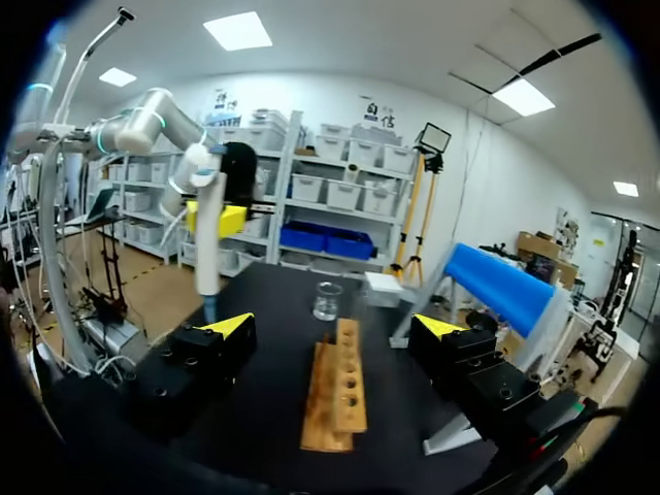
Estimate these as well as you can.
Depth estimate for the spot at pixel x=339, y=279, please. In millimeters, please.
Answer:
817mm
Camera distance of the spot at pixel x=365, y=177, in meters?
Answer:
2.11m
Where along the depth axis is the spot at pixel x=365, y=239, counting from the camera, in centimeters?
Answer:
224cm
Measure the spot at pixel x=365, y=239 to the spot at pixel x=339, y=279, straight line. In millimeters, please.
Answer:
1464mm
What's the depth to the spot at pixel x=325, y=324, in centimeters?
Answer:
51cm
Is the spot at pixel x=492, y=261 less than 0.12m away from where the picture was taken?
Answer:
no
